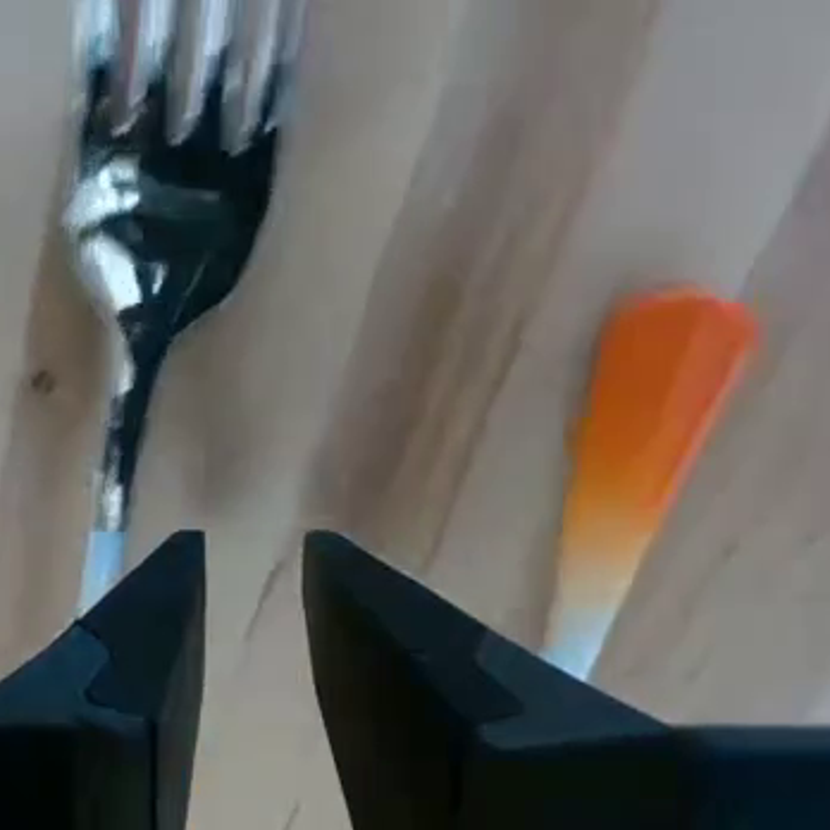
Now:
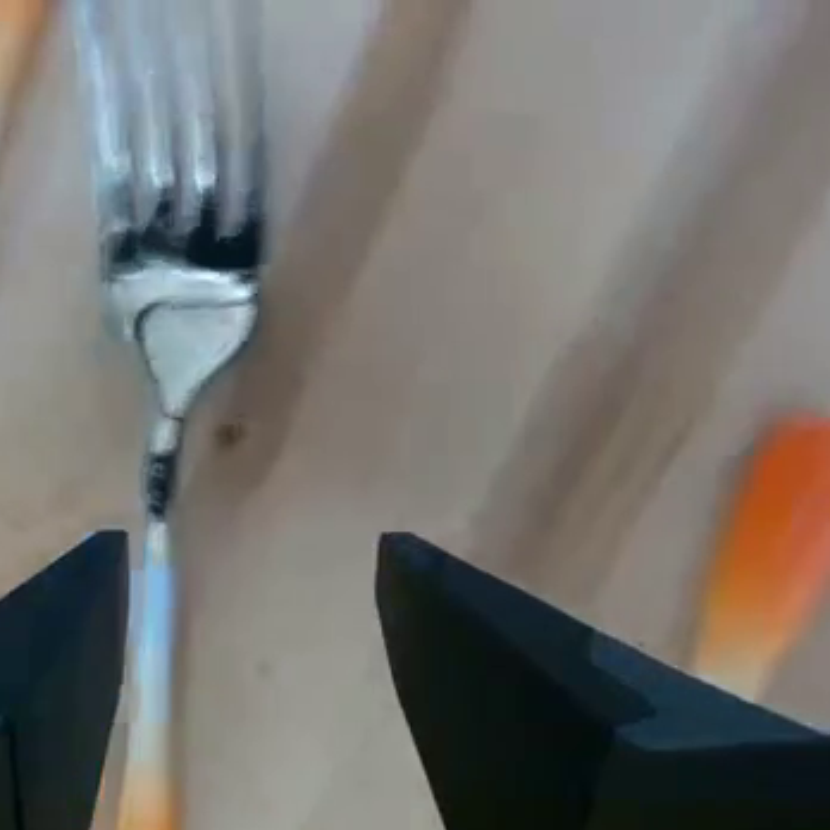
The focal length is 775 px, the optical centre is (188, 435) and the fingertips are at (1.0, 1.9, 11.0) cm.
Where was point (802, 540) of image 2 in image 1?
[662, 428]
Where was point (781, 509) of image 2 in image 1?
[638, 397]
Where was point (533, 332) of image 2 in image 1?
[352, 226]
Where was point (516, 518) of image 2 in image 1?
[365, 437]
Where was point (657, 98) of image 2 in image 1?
out of view
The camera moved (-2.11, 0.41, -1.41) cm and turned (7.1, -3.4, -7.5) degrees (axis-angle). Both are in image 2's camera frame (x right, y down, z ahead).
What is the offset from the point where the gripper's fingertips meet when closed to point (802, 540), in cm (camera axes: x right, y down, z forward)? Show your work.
Same point in image 1: (662, 428)
Lens distortion: small
With the camera's turn undone = (662, 428) rotated by (-7.1, 3.4, 7.5) degrees = (724, 594)
Shift in x = 724 - 802 = -78 px
Pixels from centre = 724 - 188 = 536 px
Depth = (focal length * move right - pixels from centre * move ahead) / shift = (775 * (-2.11) - 536 * (-1.41)) / (-78) = (-1635.25 - (-755.76)) / (-78) = -879.49 / (-78) = 11.3 cm
Right of the camera ≈ 9.1 cm
Down from the camera ≈ 1.6 cm
From the fingertips = (right, down, depth) - fingertips = (9.1, 1.6, 11.3) - (1.0, 1.9, 11.0) = (8.1, -0.3, 0.3) cm
Is that point where the fingertips would close? no
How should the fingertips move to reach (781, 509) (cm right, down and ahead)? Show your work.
Same point in image 1: (638, 397)
Lens distortion: small
With the camera's turn undone = (638, 397) rotated by (-7.1, 3.4, 7.5) degrees = (700, 558)
Shift in x = 700 - 781 = -81 px
Pixels from centre = 700 - 188 = 512 px
Depth = (focal length * move right - pixels from centre * move ahead) / shift = (775 * (-2.11) - 512 * (-1.41)) / (-81) = (-1635.25 - (-721.92)) / (-81) = -913.33 / (-81) = 11.3 cm
Right of the camera ≈ 8.8 cm
Down from the camera ≈ 1.1 cm
From the fingertips = (right, down, depth) - fingertips = (8.8, 1.1, 11.3) - (1.0, 1.9, 11.0) = (7.8, -0.8, 0.3) cm
Is that point where the fingertips would close? no
